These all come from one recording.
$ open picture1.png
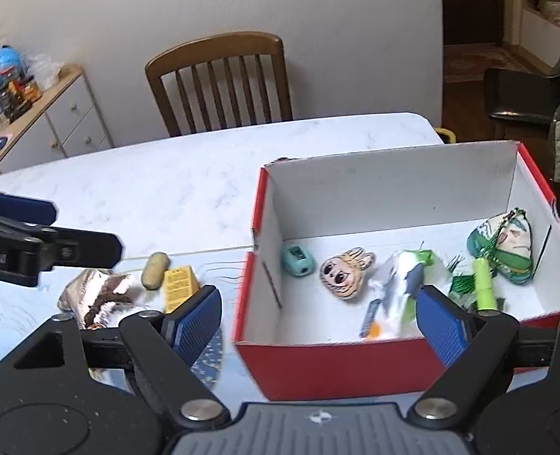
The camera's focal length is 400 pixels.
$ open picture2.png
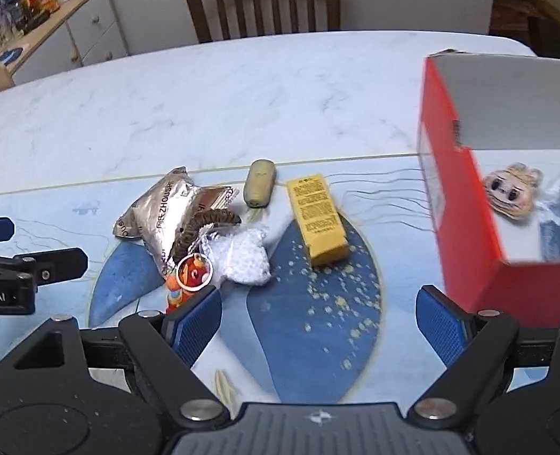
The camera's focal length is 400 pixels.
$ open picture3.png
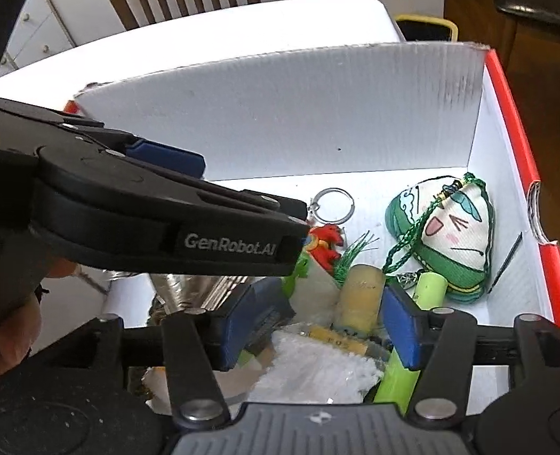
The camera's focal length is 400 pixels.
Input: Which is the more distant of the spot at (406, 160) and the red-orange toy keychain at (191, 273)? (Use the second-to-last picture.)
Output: spot at (406, 160)
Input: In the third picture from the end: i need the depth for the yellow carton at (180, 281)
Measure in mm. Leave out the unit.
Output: 417
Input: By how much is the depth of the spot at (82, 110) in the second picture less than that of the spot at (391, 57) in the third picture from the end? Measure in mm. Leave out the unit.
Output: 714
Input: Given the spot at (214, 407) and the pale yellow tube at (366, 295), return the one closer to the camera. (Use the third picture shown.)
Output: spot at (214, 407)
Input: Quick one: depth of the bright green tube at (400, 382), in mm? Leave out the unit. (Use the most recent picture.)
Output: 171
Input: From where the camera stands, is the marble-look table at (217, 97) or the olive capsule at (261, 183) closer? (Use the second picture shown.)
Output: olive capsule
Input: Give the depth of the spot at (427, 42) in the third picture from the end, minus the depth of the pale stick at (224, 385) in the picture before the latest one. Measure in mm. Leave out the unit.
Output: 931
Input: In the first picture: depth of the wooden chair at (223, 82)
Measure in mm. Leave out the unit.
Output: 1232
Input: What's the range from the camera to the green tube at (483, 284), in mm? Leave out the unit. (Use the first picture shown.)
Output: 320
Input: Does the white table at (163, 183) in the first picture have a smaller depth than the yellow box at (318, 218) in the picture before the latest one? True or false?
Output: false
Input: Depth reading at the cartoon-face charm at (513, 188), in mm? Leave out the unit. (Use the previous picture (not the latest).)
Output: 294
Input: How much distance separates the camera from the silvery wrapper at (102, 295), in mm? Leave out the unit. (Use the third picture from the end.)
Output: 403
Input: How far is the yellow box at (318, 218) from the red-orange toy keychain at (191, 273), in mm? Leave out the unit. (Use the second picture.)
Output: 105
